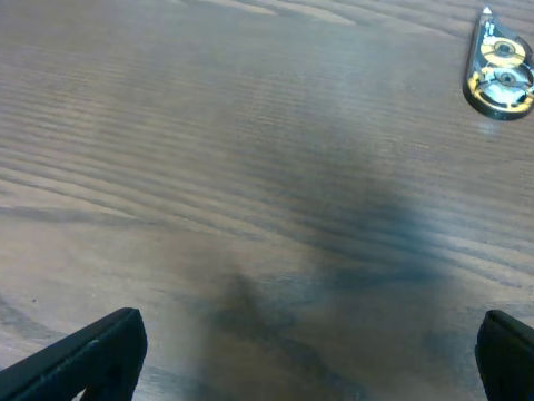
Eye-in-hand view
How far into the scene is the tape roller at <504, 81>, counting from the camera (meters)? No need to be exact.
0.22 meters
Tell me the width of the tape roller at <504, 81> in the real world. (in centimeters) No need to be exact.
6 centimeters
